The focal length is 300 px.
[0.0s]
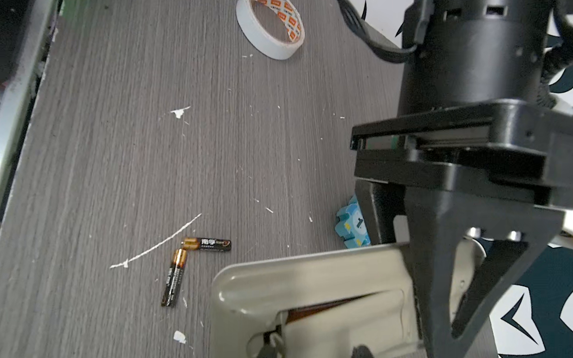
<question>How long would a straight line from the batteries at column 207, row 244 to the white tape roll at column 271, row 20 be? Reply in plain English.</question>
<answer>Roughly 31.0 cm in a straight line.</answer>
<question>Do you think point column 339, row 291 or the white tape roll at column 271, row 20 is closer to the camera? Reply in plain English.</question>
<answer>The closer one is point column 339, row 291.</answer>
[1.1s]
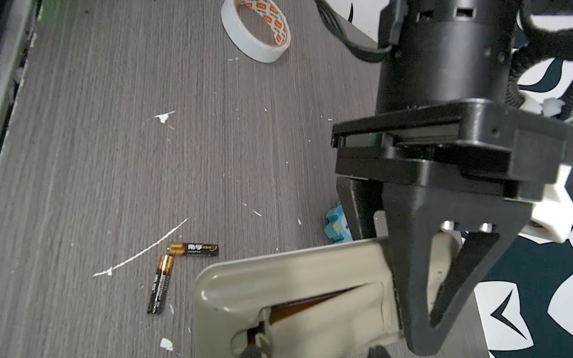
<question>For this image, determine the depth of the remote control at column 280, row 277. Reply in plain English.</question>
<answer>About 11.6 cm from the camera.</answer>
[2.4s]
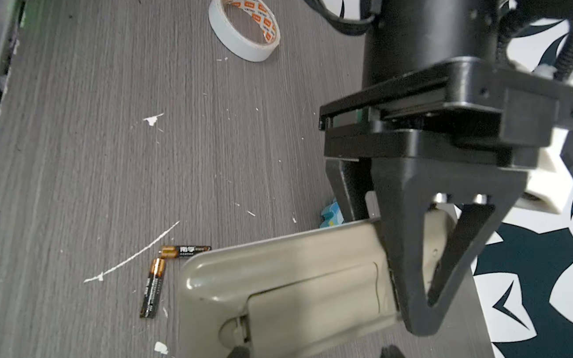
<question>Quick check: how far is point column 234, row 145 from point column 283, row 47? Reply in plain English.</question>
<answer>Approximately 20.1 cm.</answer>
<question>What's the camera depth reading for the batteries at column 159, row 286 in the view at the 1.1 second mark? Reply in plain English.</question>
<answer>The camera is 24.8 cm from the batteries at column 159, row 286 in the view at the 1.1 second mark.</answer>
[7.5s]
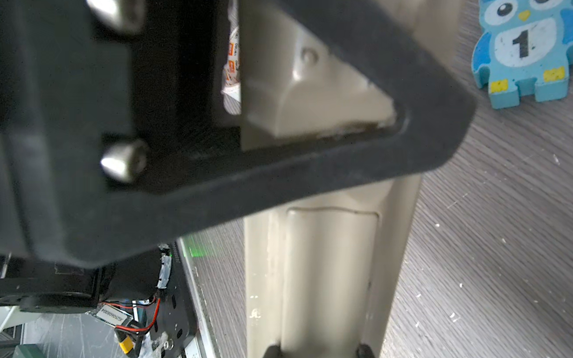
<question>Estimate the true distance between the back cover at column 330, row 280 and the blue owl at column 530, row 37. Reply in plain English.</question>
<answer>Roughly 17.8 cm in a straight line.</answer>
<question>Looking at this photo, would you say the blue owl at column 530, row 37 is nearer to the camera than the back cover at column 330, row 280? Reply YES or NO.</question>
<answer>NO.</answer>
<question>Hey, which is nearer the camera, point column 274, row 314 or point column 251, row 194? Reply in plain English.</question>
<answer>Point column 251, row 194 is closer.</answer>
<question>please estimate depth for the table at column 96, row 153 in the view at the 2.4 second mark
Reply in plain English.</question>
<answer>Estimated at 26.9 cm.</answer>
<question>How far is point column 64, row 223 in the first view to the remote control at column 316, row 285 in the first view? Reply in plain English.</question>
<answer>approx 20.7 cm</answer>
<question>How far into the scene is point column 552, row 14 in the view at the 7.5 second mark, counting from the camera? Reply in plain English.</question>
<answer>The camera is 15.1 cm from point column 552, row 14 in the view at the 7.5 second mark.</answer>
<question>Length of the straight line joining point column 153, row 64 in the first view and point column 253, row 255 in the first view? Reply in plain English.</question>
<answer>My estimate is 20.2 cm.</answer>
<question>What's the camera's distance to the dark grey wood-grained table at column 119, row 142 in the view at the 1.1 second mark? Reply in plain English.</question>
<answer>Approximately 27.7 cm.</answer>
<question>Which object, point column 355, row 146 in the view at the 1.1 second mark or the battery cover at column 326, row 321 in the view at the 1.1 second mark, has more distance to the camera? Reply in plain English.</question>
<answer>Point column 355, row 146 in the view at the 1.1 second mark sits farther back.</answer>
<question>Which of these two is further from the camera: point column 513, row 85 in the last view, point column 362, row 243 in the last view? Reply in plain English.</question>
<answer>Point column 513, row 85 in the last view is the more distant one.</answer>
